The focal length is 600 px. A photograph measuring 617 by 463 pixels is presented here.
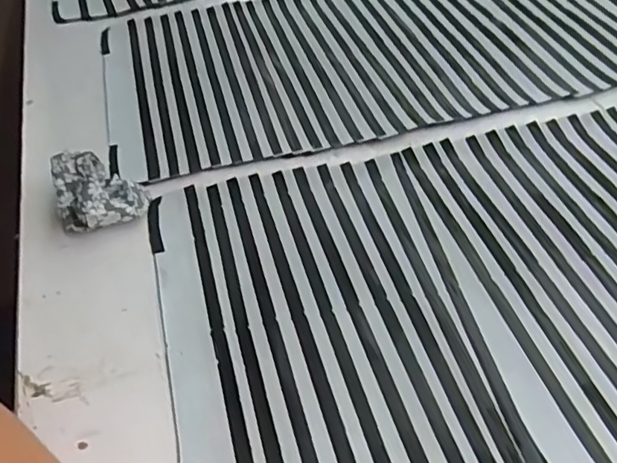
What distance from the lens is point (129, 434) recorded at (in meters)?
0.307

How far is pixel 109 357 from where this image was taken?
1.117 feet

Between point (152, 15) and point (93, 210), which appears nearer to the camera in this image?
point (93, 210)

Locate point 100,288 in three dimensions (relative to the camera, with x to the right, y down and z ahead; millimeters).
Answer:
(-131, 36, 376)

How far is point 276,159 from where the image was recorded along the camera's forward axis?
0.453 meters

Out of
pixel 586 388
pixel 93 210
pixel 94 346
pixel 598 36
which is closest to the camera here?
pixel 586 388

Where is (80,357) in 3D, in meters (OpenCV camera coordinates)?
(-0.130, 0.072, 0.341)

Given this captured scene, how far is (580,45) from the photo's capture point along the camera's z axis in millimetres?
529

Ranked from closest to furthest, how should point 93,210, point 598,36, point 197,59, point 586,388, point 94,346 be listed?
point 586,388
point 94,346
point 93,210
point 598,36
point 197,59

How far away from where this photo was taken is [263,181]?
43.5 cm

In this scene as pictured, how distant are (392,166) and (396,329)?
14.3 cm

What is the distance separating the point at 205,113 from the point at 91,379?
35.8 cm

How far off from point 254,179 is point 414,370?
185mm

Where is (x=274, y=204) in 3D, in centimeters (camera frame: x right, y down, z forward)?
(-2.5, -2.0, 43.1)

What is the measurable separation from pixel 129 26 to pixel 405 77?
11.18 inches

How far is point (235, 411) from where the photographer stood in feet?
1.031

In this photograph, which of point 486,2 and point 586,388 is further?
point 486,2

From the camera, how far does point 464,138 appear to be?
45.3cm

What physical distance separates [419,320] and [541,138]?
189 mm

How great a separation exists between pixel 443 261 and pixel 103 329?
21.3cm

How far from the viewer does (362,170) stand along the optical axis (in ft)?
1.446

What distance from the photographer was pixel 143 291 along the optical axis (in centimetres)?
37.1

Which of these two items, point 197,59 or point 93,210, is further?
point 197,59
